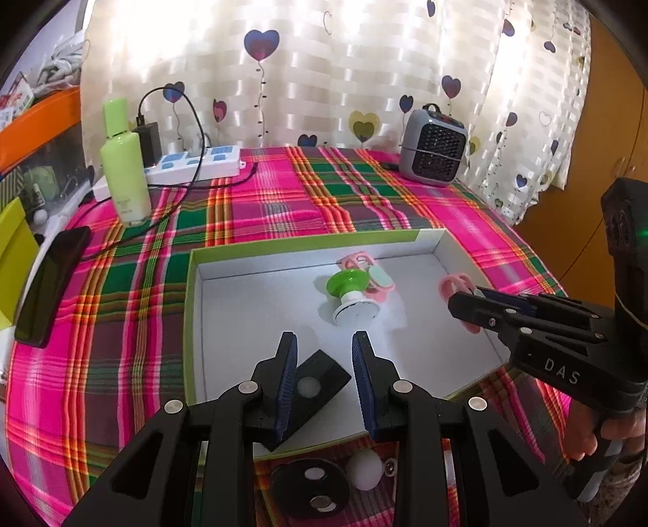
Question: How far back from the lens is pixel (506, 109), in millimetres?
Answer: 437 mm

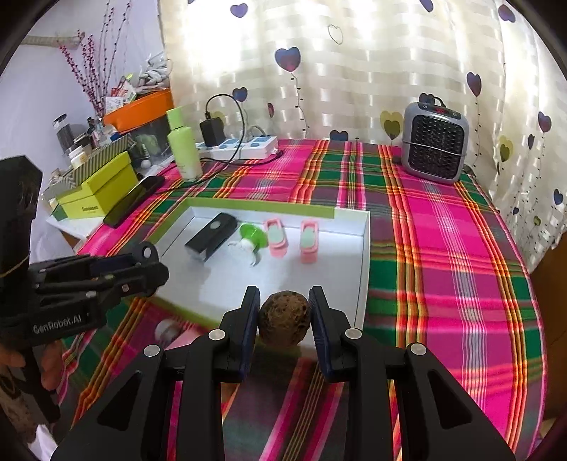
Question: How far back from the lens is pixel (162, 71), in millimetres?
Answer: 397 mm

